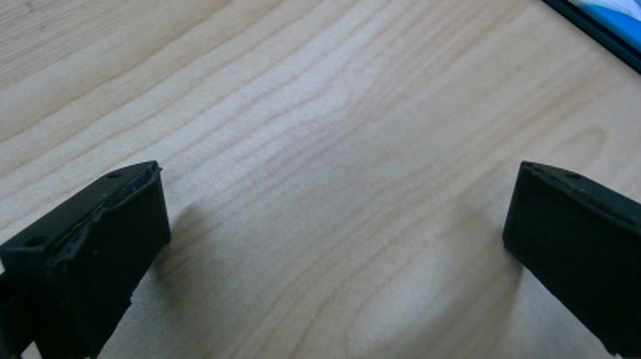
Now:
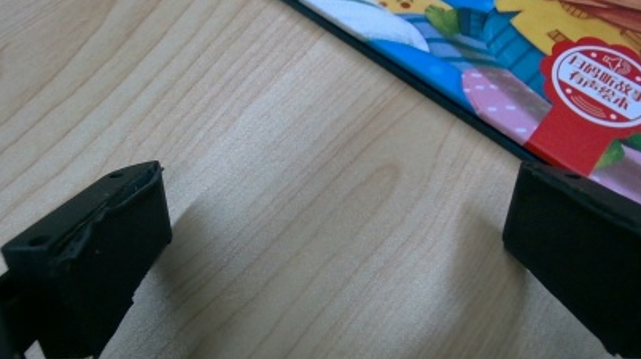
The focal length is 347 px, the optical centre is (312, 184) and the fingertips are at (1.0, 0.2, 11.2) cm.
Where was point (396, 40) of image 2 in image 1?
[614, 8]
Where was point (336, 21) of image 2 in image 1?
out of view
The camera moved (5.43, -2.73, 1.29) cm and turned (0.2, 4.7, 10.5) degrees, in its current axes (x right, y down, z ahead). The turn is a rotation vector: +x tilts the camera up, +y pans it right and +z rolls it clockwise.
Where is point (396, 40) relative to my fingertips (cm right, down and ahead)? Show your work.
In image 1: (614, 8)
Lens distortion: small
Corrected for the turn = (614, 8) rotated by (-0.2, -4.7, -10.5) degrees = (533, -26)
Parallax in x = 533 - 396 = 137 px
Pixels from centre = 533 - 312 = 221 px
Depth = (focal length × move right - pixels from centre × move ahead) / parallax = (347 × 5.43 - 221 × 1.29) / 137 = (1884.21 - 285.09) / 137 = 1599.12 / 137 = 11.7 cm
Right of the camera = (x - centre x) × depth / focal length = (396 - 312) × 11.7 / 347 = 2.8 cm
Down from the camera = (y - centre y) × depth / focal length = (40 - 184) × 11.7 / 347 = -4.9 cm
Offset = (right, down, depth) - fingertips = (2.8, -4.9, 11.7) - (1.0, 0.2, 11.2) = (1.8, -5.1, 0.5) cm
Would the fingertips close on that exact spot? no
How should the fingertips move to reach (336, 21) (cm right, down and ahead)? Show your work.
In image 1: out of view, so can't triangulate
Depth ≈ 12.4 cm
Right of the camera = (x - centre x) × depth / focal length = (336 - 312) × 12.4 / 347 = 0.9 cm
Down from the camera = (y - centre y) × depth / focal length = (21 - 184) × 12.4 / 347 = -5.8 cm
Offset = (right, down, depth) - fingertips = (0.9, -5.8, 12.4) - (1.0, 0.2, 11.2) = (-0.1, -6.0, 1.2) cm
Would the fingertips close on that exact spot? no
